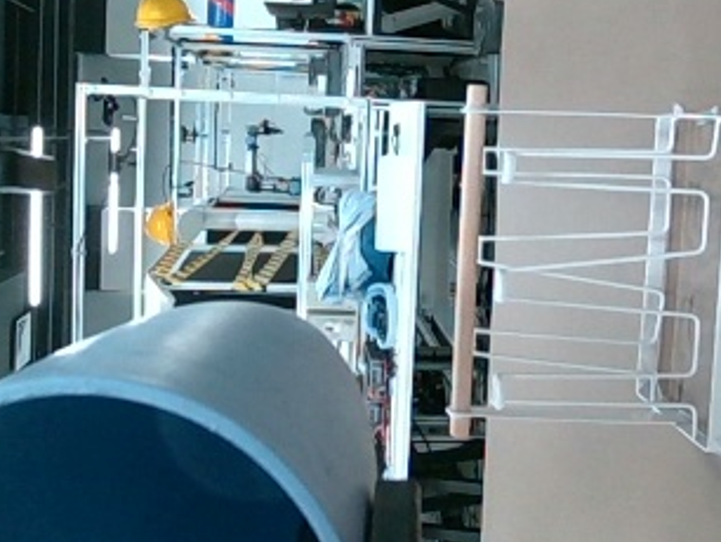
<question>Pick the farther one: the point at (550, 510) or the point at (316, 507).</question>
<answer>point at (550, 510)</answer>
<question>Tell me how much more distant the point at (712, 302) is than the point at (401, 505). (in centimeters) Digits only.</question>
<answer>48.3</answer>
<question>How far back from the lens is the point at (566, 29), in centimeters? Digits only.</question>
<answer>101.6</answer>
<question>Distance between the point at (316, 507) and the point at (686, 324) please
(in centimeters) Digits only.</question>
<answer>60.5</answer>
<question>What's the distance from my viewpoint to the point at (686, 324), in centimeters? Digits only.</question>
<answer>68.2</answer>
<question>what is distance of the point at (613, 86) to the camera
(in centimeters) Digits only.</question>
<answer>85.9</answer>
